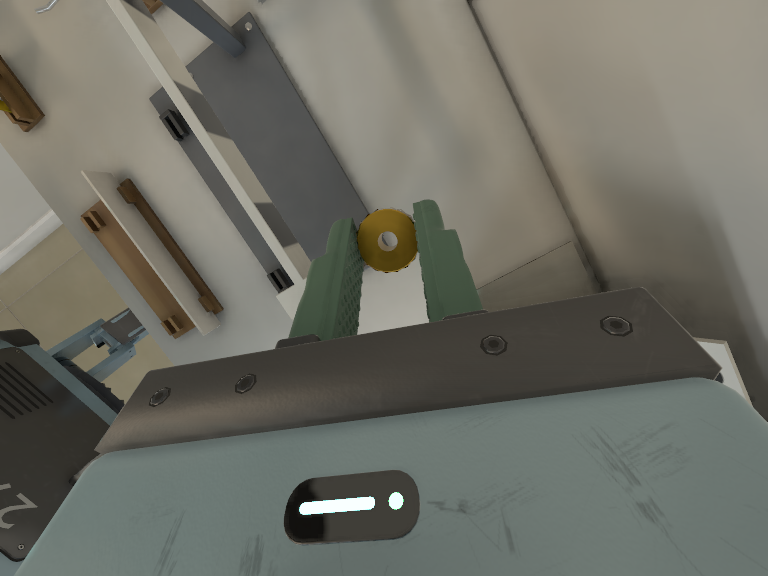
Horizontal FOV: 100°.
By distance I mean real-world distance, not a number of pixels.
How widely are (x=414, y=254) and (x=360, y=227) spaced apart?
0.027 meters

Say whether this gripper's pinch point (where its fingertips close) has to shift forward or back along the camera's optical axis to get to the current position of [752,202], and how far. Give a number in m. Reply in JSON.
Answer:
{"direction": "forward", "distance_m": 0.027}

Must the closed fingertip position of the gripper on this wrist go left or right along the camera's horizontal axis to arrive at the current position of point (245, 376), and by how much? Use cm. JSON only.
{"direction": "left", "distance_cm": 3.1}

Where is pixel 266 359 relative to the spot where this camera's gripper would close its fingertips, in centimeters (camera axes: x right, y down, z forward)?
(-2.7, 4.3, -7.9)

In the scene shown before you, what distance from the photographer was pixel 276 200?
1.406ft

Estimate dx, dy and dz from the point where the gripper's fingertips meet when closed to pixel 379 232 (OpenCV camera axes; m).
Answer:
(-0.004, 0.003, -0.009)

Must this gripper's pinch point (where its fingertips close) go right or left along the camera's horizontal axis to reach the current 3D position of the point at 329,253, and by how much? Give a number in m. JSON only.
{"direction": "left", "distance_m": 0.023}

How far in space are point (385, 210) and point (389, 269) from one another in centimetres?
2.6

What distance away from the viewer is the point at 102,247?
0.482 m

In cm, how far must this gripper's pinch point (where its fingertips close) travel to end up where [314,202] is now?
30.1

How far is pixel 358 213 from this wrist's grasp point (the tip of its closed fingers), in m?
0.283

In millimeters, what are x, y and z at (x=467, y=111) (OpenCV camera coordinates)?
(100, -211, 385)

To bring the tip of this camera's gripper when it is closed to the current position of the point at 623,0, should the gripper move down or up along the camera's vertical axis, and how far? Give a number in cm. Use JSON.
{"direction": "up", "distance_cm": 13.9}

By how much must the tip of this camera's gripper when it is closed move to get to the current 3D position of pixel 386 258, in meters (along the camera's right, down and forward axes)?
(0.000, 0.015, -0.006)

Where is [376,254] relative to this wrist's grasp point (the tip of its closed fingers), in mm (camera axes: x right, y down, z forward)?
(-5, 13, -6)

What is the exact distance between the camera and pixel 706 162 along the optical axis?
19.1 cm

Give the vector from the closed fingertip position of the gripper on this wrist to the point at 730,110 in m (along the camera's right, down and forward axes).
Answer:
(0.174, -0.062, 0.013)

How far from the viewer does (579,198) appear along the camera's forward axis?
0.365 m

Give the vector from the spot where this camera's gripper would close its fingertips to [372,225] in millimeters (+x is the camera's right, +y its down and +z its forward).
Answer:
(-7, 0, -9)

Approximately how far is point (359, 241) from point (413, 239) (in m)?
0.024
